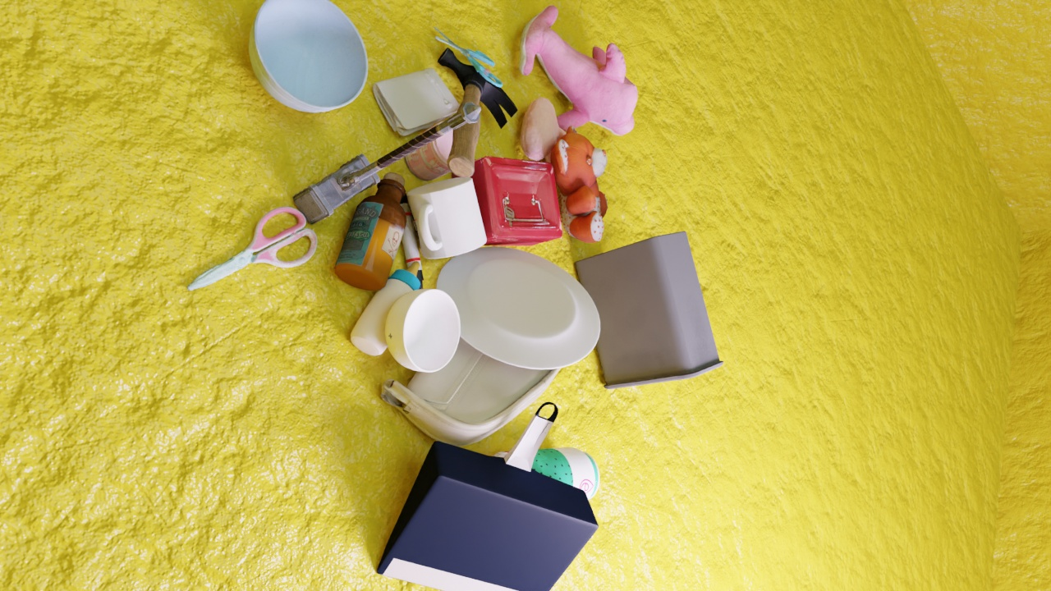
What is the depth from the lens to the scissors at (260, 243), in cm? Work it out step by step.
Opposite edges: (191, 283), (313, 254)
True span across the line of sight ≈ 14.9 cm
Span in the image = √((313 - 191)² + (283 - 254)²) = 125 px
Focal length ≈ 750 px
Depth = focal length · true span / span in the image = 750 · 14.9 / 125 = 89.4 cm
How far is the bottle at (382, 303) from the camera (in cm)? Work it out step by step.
Opposite edges: (407, 270), (362, 352)
True span across the line of sight ≈ 12.3 cm
Span in the image = √((407 - 362)² + (352 - 270)²) = 94 px
Depth = focal length · true span / span in the image = 750 · 12.3 / 94 = 98.1 cm
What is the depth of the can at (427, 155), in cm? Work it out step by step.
Opposite edges: (405, 163), (453, 136)
True span across the line of sight ≈ 7.7 cm
Span in the image = √((453 - 405)² + (163 - 136)²) = 55 px
Depth = focal length · true span / span in the image = 750 · 7.7 / 55 = 105.0 cm
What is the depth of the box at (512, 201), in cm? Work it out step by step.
Opposite edges: (477, 201), (558, 201)
True span across the line of sight ≈ 12.2 cm
Span in the image = 558 - 477 = 81 px
Depth = focal length · true span / span in the image = 750 · 12.2 / 81 = 113.0 cm
